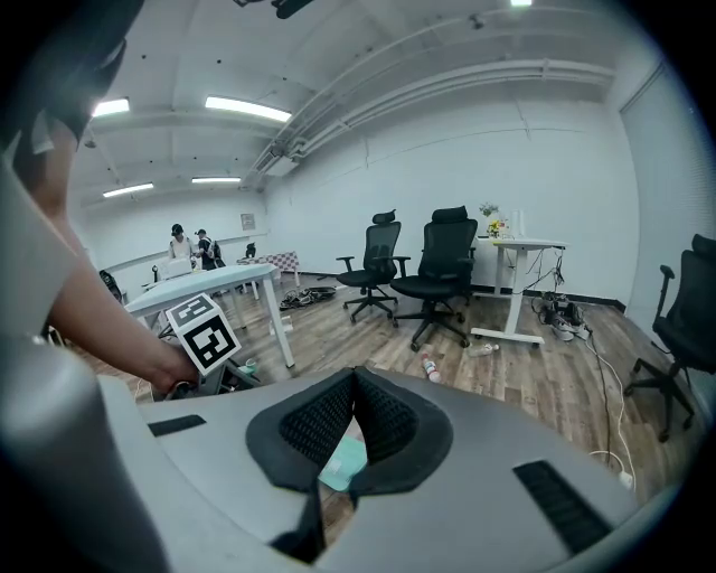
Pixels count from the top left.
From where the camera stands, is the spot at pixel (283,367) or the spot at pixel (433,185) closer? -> the spot at pixel (283,367)
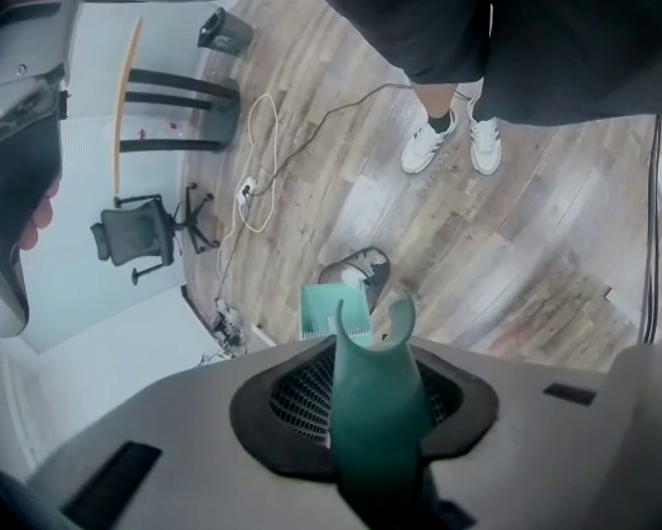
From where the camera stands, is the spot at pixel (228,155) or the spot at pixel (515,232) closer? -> the spot at pixel (515,232)
